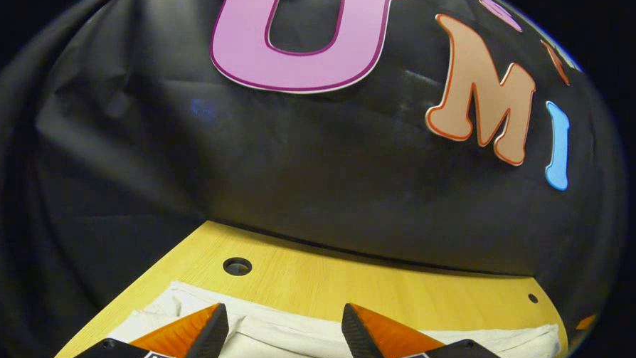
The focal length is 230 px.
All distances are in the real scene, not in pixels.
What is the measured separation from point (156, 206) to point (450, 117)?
0.597m

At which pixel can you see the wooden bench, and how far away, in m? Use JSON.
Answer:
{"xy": [403, 299], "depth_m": 0.293}

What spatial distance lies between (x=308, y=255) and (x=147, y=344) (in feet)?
1.131

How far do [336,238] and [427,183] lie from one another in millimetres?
196

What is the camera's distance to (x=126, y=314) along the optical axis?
155 mm

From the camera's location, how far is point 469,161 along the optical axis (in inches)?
12.42

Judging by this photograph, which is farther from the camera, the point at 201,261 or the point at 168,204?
the point at 168,204

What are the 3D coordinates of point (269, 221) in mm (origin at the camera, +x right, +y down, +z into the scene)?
(-90, 89, 408)

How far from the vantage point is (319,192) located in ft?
1.237

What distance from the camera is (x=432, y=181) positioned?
0.343 meters

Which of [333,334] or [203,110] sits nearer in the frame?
[333,334]

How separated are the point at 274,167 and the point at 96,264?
0.461 metres

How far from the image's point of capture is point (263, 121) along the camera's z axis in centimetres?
34.1

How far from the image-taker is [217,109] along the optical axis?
340mm

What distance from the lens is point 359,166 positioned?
13.88 inches

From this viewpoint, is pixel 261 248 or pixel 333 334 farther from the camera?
pixel 261 248

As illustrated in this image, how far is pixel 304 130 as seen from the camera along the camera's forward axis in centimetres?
34.0

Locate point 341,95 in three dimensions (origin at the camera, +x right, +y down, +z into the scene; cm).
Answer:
(3.7, -13.6, 30.7)
